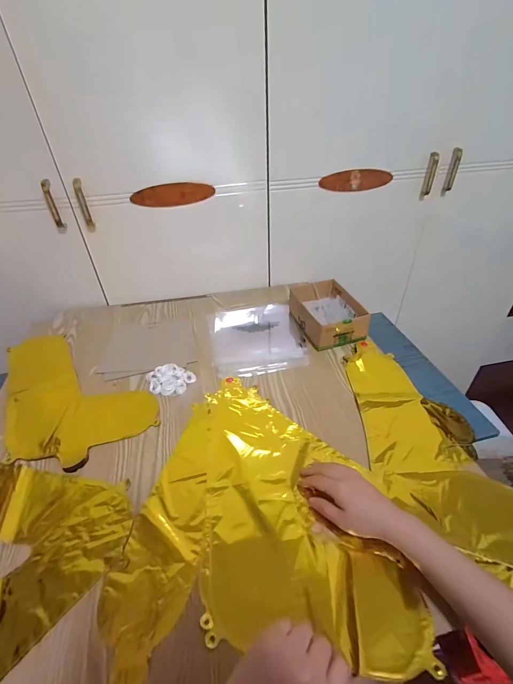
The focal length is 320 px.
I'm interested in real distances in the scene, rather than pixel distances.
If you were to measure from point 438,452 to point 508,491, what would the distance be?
0.317ft

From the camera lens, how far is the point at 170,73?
64.9 cm

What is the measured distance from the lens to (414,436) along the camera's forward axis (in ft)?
1.761

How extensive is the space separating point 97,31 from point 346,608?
96.4 cm

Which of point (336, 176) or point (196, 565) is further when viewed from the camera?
point (336, 176)

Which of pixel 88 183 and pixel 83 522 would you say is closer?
pixel 83 522

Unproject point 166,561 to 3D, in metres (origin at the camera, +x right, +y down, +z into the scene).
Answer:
(-0.113, 0.279, 0.412)

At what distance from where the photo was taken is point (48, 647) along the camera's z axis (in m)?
0.349

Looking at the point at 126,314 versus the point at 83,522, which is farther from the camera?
the point at 126,314

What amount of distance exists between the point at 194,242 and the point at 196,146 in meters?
0.227

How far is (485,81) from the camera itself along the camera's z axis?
579 mm

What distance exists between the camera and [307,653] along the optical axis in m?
0.289

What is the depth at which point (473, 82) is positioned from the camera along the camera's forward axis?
0.597 metres

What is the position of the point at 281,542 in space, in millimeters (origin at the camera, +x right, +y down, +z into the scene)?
(32, 258, 419)

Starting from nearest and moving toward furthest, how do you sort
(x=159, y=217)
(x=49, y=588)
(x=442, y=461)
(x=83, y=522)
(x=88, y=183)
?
(x=49, y=588) < (x=83, y=522) < (x=442, y=461) < (x=88, y=183) < (x=159, y=217)

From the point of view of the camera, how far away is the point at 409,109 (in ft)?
2.269

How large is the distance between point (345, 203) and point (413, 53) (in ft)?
1.052

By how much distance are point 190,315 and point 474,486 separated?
2.227 ft

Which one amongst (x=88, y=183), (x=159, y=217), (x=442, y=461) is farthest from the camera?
(x=159, y=217)

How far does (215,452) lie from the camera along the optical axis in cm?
52.8

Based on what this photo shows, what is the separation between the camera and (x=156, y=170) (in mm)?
758

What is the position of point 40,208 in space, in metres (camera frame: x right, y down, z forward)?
(-0.498, -0.307, 0.748)

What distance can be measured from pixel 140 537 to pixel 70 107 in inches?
30.44
